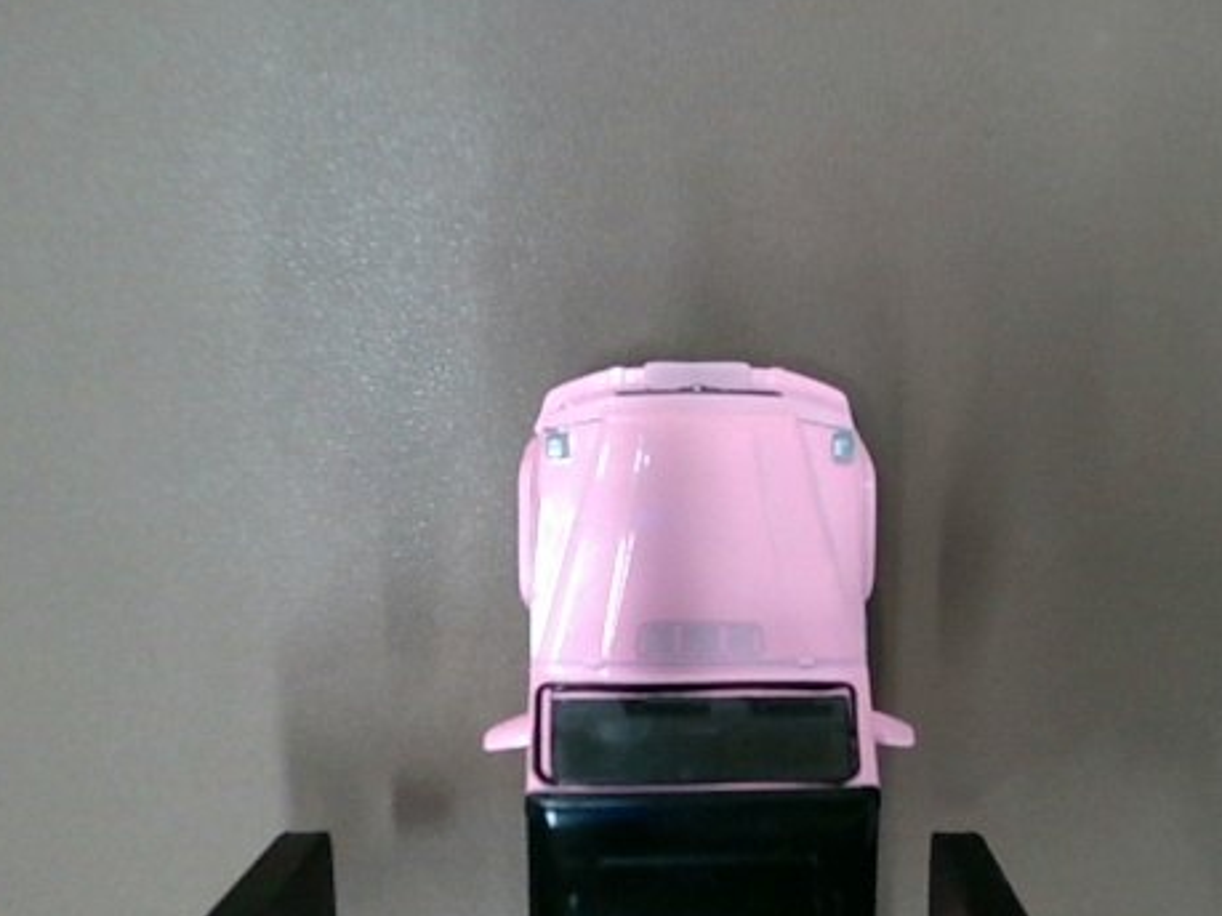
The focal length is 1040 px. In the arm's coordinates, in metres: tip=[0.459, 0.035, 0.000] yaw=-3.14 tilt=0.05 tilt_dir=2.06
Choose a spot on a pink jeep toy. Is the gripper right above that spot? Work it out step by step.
Pink jeep toy: pixel (704, 733)
Where the gripper would land: (633, 857)
Gap right in the picture ≈ 0.011 m
Gap up in the picture ≈ 0.032 m
Picture right, in the arm's axes = (cos(yaw), sin(yaw)) = (cos(-3.14), sin(-3.14)) = (-1.000, -0.002)
Picture up, in the arm's axes = (-sin(yaw), cos(yaw)) = (0.002, -1.000)
Move = gap right * picture right + gap up * picture up = 0.011 * (-1.000, -0.002) + 0.032 * (0.002, -1.000) = (-0.011, -0.032) m
Target = tip + move = (0.459, 0.035) + (-0.011, -0.032) = (0.448, 0.003) m
Distance to move = sqrt((-0.011)^2 + (-0.032)^2) = 0.034 m
Lined up (within 0.02 m)? 0.034 >= 0.02, so no
